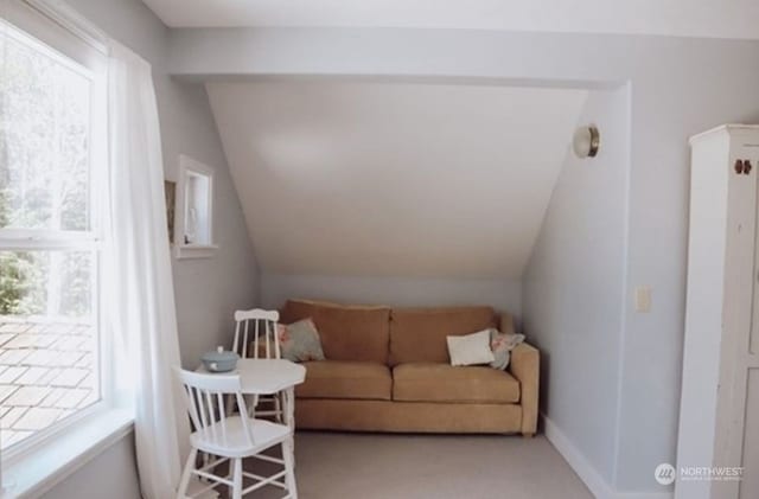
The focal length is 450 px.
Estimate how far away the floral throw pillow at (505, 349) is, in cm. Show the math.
Endpoints: (496, 329), (496, 369)
True size ~ 31.9 cm
Apparent size = 369 - 329 = 40 px
Depth = focal length * true size / apparent size = 450 * 31.9 / 40 = 358.9 cm
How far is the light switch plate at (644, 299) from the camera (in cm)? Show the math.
Endpoints: (643, 286), (643, 312)
True size ~ 13.9 cm
Apparent size = 312 - 286 = 26 px
Depth = focal length * true size / apparent size = 450 * 13.9 / 26 = 240.6 cm
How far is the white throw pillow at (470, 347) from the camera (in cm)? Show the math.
Endpoints: (447, 351), (491, 346)
True size ~ 34.9 cm
Apparent size = sqrt((491 - 447)**2 + (351 - 346)**2) = 44 px
Depth = focal length * true size / apparent size = 450 * 34.9 / 44 = 356.9 cm
